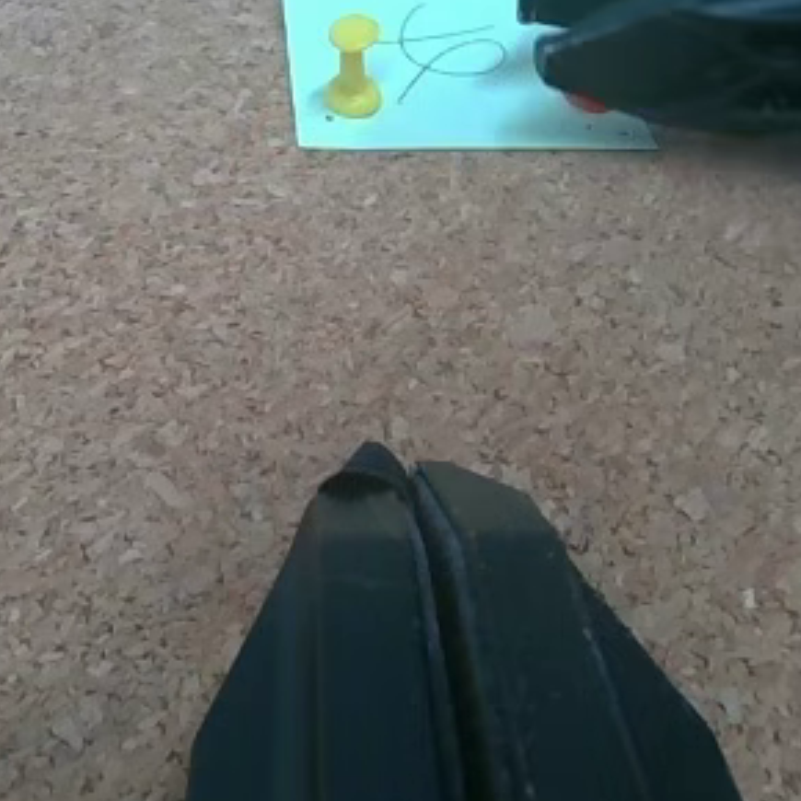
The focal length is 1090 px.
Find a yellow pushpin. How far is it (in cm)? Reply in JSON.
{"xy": [352, 92], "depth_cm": 15.5}
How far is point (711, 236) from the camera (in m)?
0.142
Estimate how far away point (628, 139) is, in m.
0.154
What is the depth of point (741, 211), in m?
0.146
